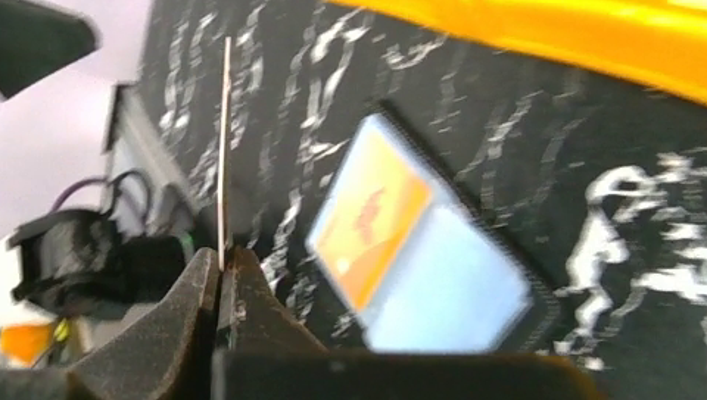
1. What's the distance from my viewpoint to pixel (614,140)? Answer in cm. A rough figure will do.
Estimated at 25cm.
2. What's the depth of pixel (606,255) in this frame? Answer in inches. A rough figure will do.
I'd estimate 10in.
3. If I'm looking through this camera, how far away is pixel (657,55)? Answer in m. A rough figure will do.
It's 0.20m away.
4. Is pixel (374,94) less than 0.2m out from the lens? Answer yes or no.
no
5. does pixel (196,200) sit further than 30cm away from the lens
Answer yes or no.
yes
